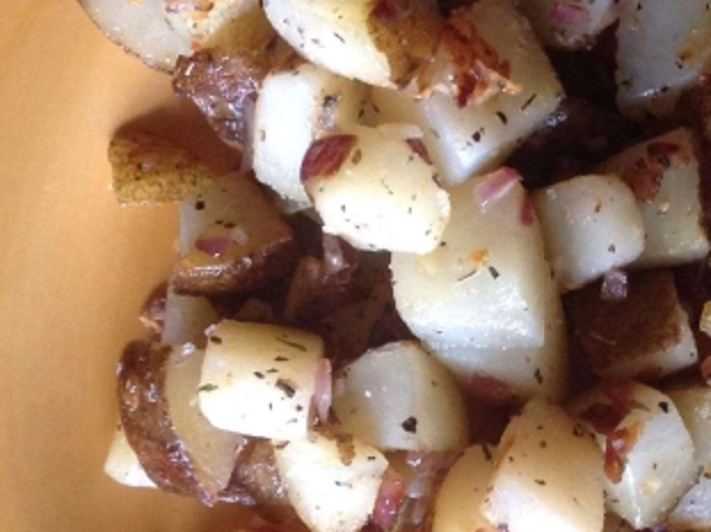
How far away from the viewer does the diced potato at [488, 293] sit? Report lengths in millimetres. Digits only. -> 255
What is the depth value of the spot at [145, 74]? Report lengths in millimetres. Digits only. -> 283
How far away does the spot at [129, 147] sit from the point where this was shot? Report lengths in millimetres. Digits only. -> 280
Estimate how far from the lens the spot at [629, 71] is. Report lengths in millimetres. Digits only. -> 276
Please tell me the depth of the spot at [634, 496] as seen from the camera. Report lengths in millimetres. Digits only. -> 262
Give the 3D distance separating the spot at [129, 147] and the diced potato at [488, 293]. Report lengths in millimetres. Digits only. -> 66
